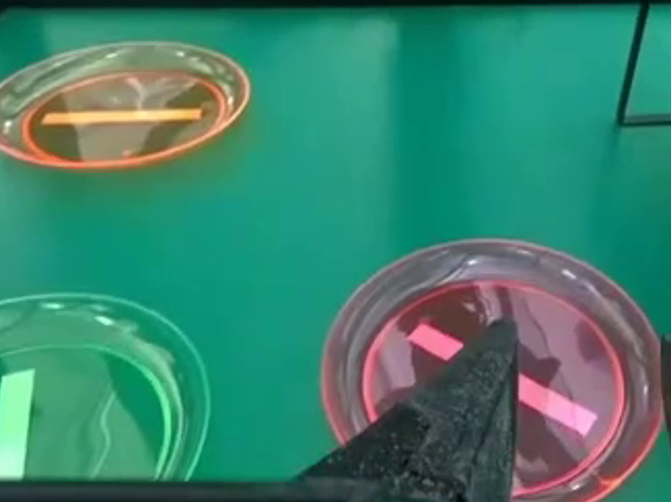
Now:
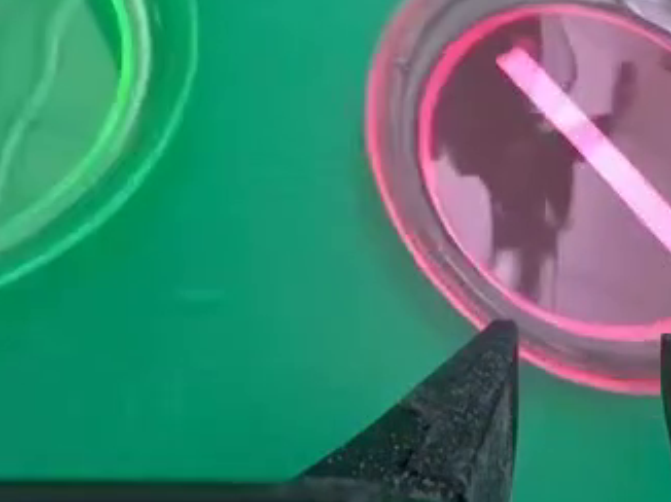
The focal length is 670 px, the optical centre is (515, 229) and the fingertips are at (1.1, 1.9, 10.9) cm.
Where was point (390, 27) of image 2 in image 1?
[331, 332]
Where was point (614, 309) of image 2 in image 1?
[529, 473]
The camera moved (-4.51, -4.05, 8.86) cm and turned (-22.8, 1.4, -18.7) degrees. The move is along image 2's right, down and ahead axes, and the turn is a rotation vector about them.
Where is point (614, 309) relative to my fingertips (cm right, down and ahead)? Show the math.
In image 1: (529, 473)
Lens distortion: small
Without the rotation = (529, 473) rotated by (22.8, -1.4, 18.7) degrees = (480, 190)
Shift in x = 480 - 614 = -134 px
Pixels from centre = 480 - 515 = -35 px
Depth = (focal length * move right - pixels from centre * move ahead) / shift = (670 * (-4.51) - (-35) * 8.86) / (-134) = (-3021.7 - (-310.1)) / (-134) = -2711.6 / (-134) = 20.2 cm
Right of the camera = (x - centre x) * depth / focal length = (614 - 515) * 20.2 / 670 = 3.0 cm
Down from the camera = (y - centre y) * depth / focal length = (309 - 229) * 20.2 / 670 = 2.4 cm
Offset = (right, down, depth) - fingertips = (3.0, 2.4, 20.2) - (1.1, 1.9, 10.9) = (1.9, 0.5, 9.3) cm
Would the fingertips close on that exact spot? no
